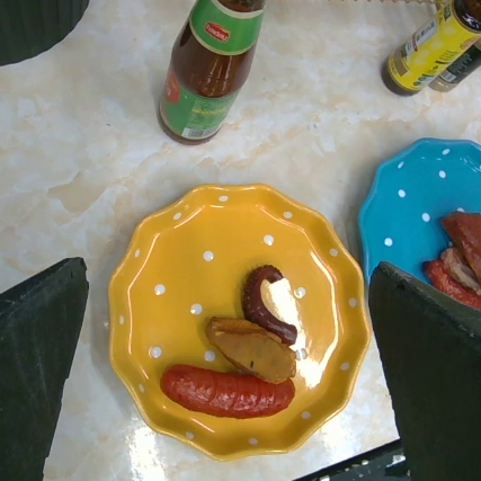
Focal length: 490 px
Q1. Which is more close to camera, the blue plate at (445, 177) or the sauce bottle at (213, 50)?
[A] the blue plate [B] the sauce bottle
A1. B

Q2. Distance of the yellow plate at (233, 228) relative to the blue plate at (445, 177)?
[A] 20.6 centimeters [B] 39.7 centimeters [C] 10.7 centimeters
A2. A

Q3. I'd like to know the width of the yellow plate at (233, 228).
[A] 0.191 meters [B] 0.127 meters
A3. A

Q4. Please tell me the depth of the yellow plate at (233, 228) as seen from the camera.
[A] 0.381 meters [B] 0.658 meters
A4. A

